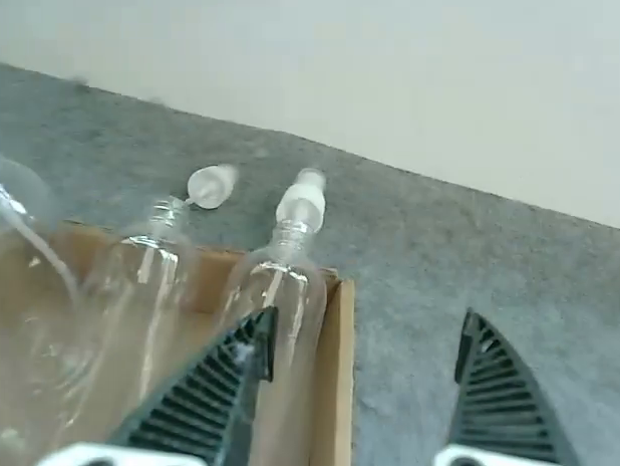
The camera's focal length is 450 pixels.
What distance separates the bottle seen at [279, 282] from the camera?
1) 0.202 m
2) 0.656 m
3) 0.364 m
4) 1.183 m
1)
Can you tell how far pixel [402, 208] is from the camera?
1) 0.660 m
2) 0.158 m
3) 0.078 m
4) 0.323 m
4)
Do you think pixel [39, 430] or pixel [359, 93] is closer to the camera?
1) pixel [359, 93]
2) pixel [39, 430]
2)
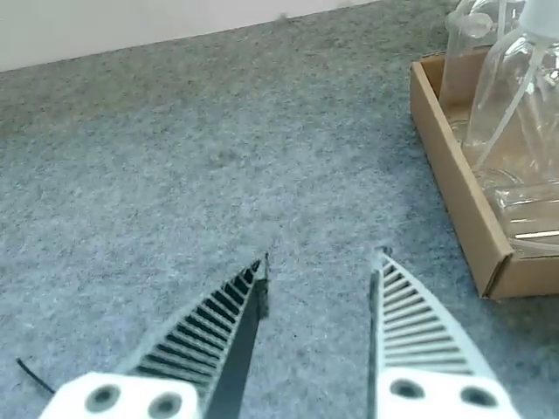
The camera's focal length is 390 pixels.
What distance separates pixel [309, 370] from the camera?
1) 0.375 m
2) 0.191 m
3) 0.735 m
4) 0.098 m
2)
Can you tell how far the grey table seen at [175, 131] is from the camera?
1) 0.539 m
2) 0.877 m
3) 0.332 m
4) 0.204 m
3)
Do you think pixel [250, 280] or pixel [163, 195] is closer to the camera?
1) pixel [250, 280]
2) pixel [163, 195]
1)
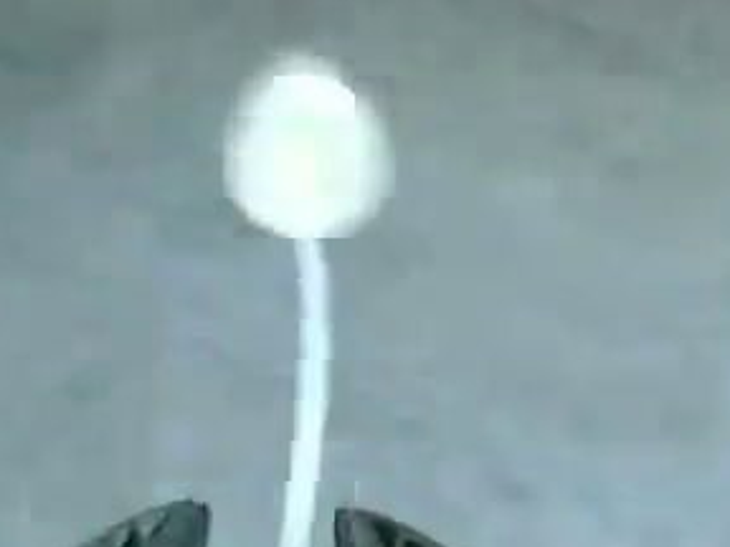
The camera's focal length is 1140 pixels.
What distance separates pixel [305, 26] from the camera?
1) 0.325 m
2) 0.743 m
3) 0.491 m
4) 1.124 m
1)
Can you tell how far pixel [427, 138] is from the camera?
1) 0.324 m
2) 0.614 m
1)
